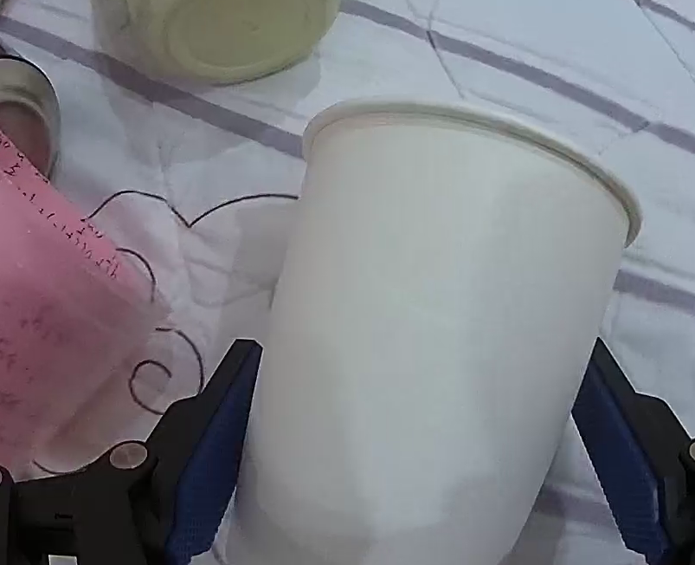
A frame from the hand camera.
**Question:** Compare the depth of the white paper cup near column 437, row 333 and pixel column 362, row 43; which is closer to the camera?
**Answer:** The white paper cup near column 437, row 333

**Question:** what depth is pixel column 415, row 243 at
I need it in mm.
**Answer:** 75 millimeters

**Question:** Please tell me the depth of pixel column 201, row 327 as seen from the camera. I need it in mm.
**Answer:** 138 millimeters

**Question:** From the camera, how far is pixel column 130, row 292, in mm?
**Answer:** 109 millimeters

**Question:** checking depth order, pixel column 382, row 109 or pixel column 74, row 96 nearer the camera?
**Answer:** Pixel column 382, row 109

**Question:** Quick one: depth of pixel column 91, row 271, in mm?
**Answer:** 97 millimeters

